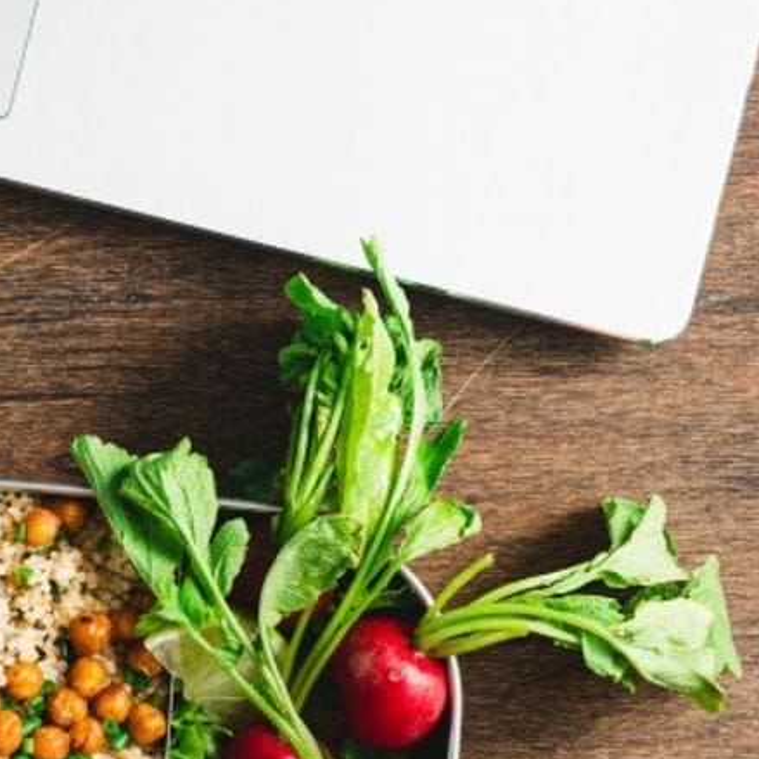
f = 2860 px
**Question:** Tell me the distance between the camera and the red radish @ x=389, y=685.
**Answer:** About 67.8 centimetres

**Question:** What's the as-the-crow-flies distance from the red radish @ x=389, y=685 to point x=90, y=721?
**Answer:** About 7.2 centimetres

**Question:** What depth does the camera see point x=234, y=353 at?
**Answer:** About 71.9 centimetres

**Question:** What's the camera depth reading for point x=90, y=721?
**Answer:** About 68.6 centimetres

